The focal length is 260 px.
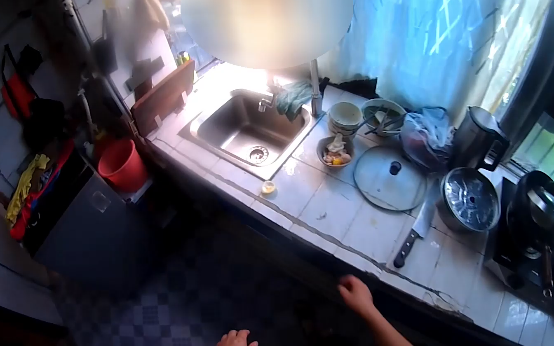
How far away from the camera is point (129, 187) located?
1046 millimetres

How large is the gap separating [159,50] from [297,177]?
0.802m

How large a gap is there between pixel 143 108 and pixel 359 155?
84.0 centimetres

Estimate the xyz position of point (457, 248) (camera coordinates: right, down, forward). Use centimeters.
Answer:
(57.4, 23.3, 63.3)

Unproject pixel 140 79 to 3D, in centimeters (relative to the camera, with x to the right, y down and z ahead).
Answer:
(-57.9, -40.7, 92.0)

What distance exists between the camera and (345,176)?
824mm

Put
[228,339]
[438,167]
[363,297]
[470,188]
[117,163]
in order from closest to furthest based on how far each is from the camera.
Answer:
[228,339] → [363,297] → [470,188] → [438,167] → [117,163]

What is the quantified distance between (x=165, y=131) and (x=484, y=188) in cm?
131.9

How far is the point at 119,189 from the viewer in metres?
1.024

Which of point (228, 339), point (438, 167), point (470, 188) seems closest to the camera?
point (228, 339)

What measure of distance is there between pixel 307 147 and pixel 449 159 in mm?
518

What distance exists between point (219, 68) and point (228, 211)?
0.799 metres

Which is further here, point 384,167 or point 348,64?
point 348,64

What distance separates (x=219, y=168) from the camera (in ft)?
3.025

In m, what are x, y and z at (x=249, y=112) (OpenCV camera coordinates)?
(-0.141, -0.309, 1.273)

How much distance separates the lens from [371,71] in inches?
37.93

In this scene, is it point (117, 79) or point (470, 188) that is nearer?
point (470, 188)

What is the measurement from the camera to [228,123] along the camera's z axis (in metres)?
1.215

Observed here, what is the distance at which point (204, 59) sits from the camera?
133.9cm

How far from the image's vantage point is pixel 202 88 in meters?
1.244

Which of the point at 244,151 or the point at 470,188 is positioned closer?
the point at 470,188

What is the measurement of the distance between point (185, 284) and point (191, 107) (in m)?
1.007

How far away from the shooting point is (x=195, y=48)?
4.160 feet
